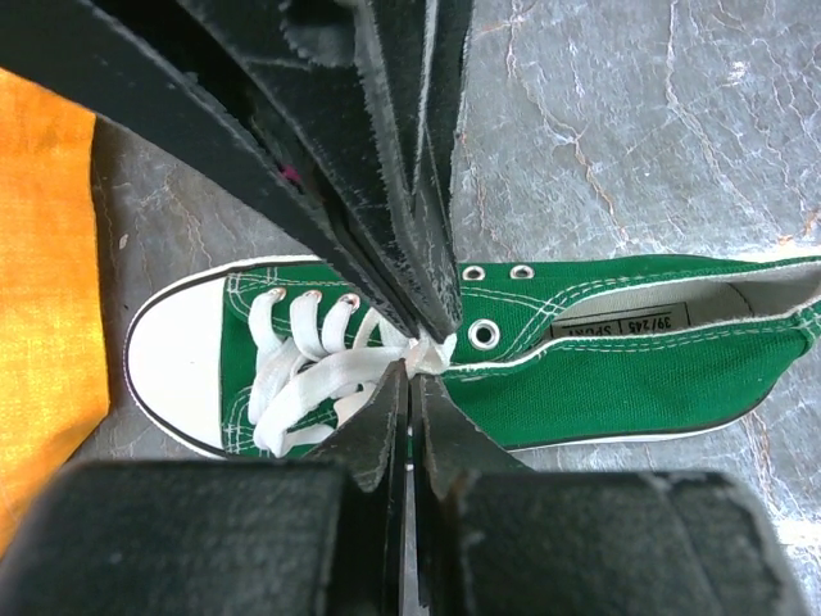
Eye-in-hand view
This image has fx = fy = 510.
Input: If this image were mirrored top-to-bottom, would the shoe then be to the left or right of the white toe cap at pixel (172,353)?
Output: right
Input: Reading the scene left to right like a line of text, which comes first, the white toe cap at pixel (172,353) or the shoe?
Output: the white toe cap
